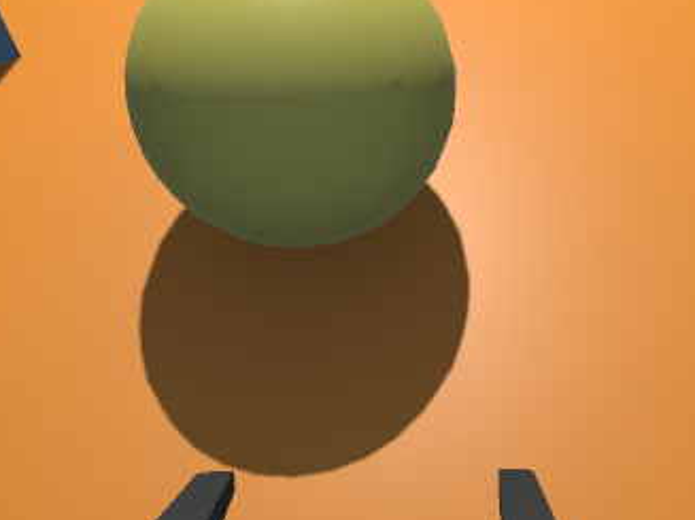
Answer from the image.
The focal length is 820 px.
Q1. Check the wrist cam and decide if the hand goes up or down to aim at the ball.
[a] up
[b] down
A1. [a]

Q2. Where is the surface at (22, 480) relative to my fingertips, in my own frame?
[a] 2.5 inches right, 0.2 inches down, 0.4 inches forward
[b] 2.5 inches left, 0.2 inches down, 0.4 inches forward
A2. [b]

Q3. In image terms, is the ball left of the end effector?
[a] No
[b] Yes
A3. [b]

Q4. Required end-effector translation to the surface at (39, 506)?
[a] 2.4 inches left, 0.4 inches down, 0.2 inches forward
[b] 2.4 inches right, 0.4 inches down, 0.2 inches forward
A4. [a]

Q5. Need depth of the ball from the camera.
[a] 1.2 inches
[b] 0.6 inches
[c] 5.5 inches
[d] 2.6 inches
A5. [c]

